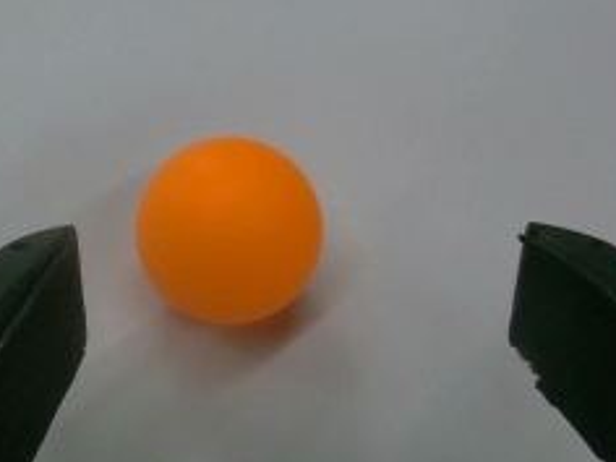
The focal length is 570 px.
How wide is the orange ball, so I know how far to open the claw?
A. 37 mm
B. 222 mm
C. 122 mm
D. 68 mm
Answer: A
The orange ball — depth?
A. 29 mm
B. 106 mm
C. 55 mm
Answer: B
